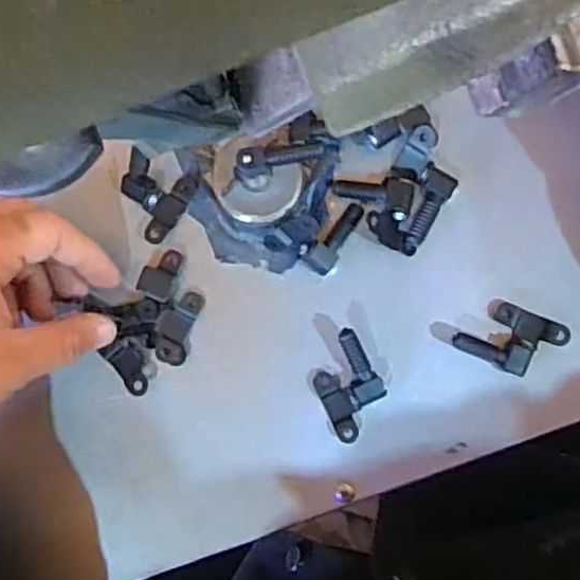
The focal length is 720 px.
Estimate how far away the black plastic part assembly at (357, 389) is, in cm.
32.9
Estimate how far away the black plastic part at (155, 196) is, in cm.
32.9
